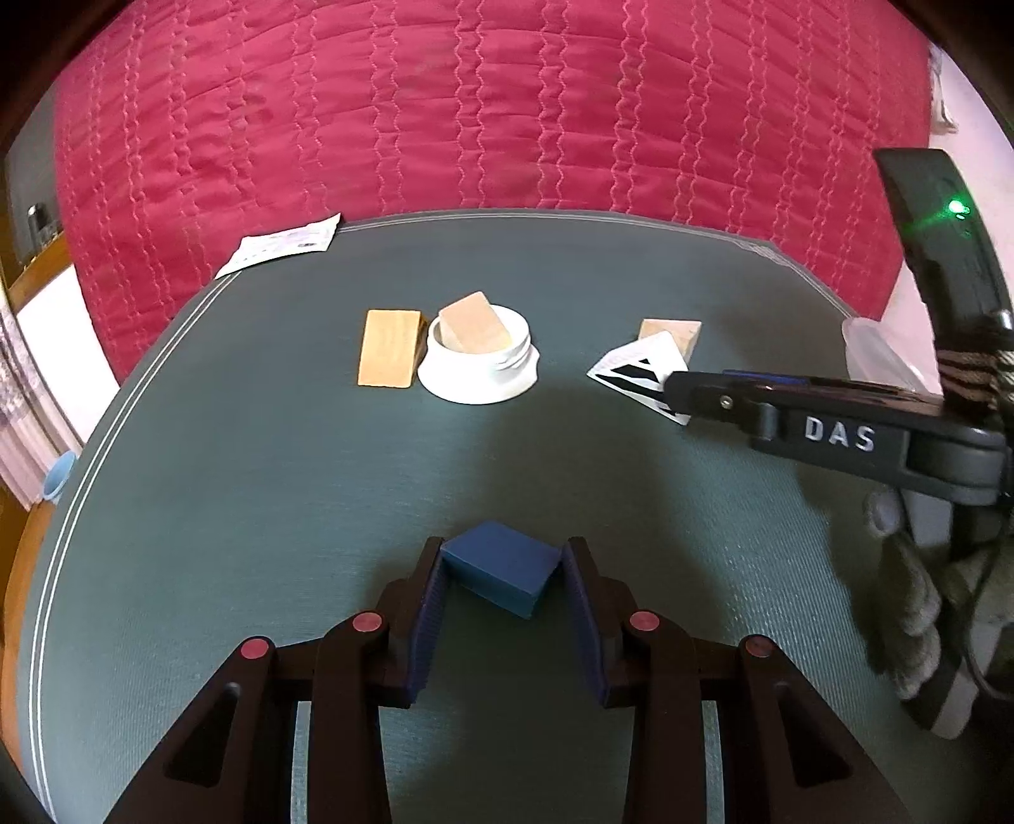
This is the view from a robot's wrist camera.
- By the rule that equal-sized things look smaller with distance, which of two equal-sized objects at these positions would seem largest, the white paper slip or the dark blue block at x=501, y=574?
- the dark blue block
- Moving at the same steady speed straight from the camera, which could the gripper reach first, the white paper slip or the dark blue block at x=501, y=574?
- the dark blue block
- A curtain is lowered over the photo from its top edge. Which of the dark blue block at x=501, y=574 or the white paper slip gets covered first?
- the white paper slip
- Looking through the camera, which side of the white paper slip does the white jar lid not sit on, left or right?
- left
- Which direction should the white jar lid be nudged, left or right, to bring it sideways toward the white paper slip in the picture?
- left
